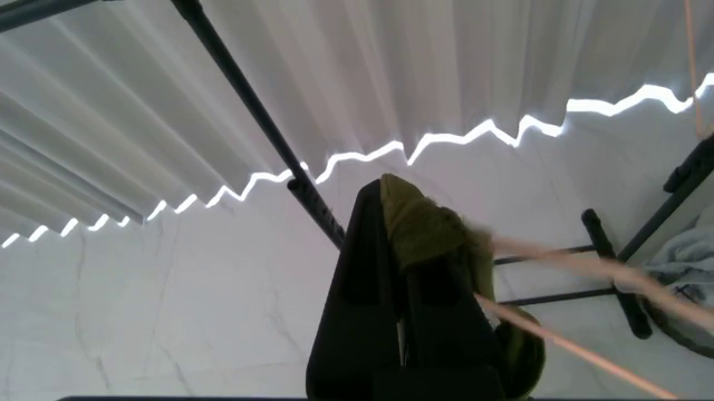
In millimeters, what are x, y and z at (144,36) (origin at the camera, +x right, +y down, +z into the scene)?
(-637, -497, 1066)

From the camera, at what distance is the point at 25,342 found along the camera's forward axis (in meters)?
1.562

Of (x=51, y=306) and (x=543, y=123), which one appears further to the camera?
(x=51, y=306)

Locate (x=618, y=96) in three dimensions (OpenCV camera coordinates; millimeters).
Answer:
(970, -389, 1321)

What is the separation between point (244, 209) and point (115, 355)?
0.772 meters

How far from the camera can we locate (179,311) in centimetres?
144.7

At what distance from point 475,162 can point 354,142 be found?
491 mm

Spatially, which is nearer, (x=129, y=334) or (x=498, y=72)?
(x=498, y=72)

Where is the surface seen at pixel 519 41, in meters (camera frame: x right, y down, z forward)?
(0.498, -0.489, 1.094)

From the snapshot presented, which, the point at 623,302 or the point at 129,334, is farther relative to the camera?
the point at 129,334

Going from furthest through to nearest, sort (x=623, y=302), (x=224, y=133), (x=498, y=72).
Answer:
(x=224, y=133), (x=498, y=72), (x=623, y=302)

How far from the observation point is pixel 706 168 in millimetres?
655

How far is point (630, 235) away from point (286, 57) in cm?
123.8

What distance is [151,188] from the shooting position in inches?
63.76

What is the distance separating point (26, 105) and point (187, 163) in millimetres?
541

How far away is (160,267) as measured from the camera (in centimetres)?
157.4

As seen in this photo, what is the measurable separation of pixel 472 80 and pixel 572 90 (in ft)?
1.225

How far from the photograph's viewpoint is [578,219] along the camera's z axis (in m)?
1.205

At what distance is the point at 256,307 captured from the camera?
1.369m

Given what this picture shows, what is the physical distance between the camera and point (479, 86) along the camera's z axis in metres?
1.258

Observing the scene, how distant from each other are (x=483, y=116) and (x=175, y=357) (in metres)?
1.502

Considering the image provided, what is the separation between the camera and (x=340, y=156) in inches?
61.38

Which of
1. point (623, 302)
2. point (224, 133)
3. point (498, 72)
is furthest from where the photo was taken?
point (224, 133)
